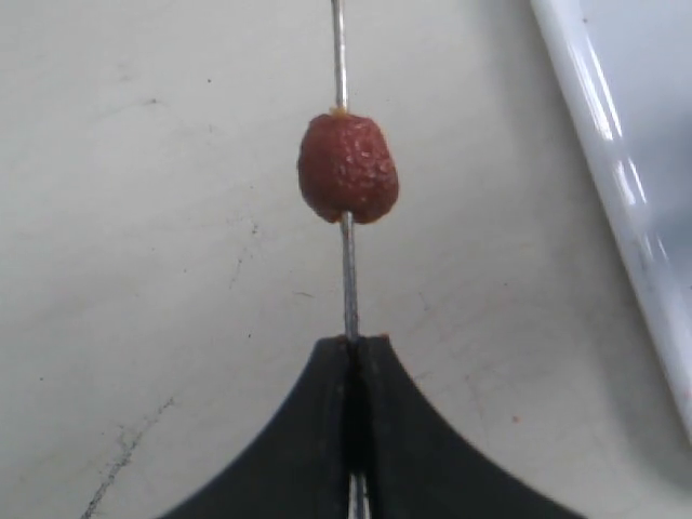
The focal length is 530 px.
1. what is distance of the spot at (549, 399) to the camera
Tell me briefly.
Around 200 mm.
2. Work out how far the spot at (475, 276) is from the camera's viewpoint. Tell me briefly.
201 mm, roughly.
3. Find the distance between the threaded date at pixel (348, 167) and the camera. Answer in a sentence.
The depth is 109 mm.
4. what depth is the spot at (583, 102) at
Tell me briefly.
Roughly 199 mm from the viewpoint.
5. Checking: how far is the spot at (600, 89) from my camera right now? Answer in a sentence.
The camera is 201 mm from the spot at (600, 89).
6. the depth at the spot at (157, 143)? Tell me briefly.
Roughly 199 mm.
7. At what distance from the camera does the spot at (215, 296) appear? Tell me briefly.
199 mm, roughly.
